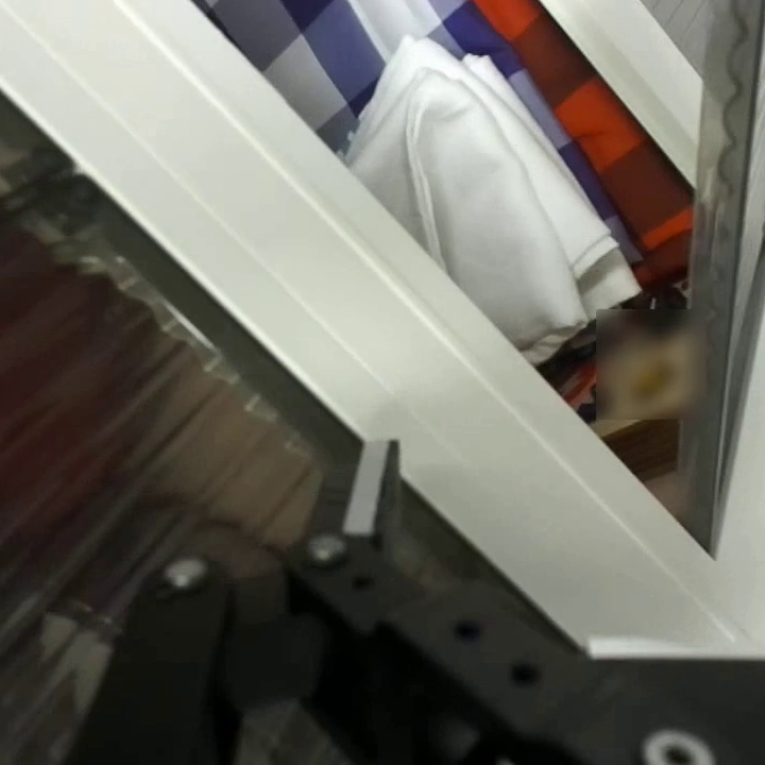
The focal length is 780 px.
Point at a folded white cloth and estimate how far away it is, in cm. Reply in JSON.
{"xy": [483, 191], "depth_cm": 37.5}
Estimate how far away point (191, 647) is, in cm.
9.4
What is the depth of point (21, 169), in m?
0.16
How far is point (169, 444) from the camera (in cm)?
15.3
